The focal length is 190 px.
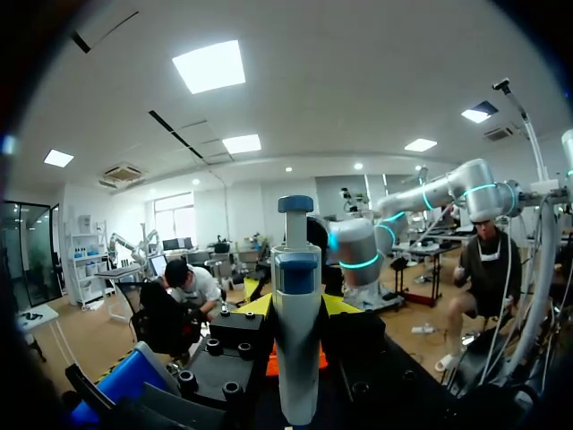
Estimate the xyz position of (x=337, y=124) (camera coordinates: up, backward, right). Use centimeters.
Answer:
(155.9, -264.5, 64.7)

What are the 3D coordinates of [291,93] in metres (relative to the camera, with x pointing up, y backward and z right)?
(1.497, -1.805, -0.050)

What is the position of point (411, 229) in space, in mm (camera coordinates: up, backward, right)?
(-134, -4158, 2904)

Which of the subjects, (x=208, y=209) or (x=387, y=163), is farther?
(x=208, y=209)

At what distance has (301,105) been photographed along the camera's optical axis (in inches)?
81.10

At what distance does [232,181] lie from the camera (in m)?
4.801

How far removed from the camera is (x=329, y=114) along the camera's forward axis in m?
2.321

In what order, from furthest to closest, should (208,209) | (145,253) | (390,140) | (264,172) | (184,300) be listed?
1. (208,209)
2. (264,172)
3. (390,140)
4. (145,253)
5. (184,300)

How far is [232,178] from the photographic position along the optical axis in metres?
4.598

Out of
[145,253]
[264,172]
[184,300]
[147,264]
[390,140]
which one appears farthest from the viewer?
[264,172]

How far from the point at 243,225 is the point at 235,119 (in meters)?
3.376

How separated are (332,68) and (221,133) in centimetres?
181.7

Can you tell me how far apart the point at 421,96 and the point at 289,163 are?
3.033 metres

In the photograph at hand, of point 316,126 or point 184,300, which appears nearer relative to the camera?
point 184,300

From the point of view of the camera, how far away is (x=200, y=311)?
120.1 centimetres

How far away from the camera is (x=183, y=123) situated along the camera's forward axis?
1.889 meters

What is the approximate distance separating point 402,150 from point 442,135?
1141 mm

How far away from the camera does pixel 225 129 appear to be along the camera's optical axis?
2355 mm

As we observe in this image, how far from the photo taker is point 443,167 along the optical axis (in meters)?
4.432

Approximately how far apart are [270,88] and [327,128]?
1.347 meters

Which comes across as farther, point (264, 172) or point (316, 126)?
point (264, 172)

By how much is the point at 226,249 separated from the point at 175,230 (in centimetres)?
317.3

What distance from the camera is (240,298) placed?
3098mm
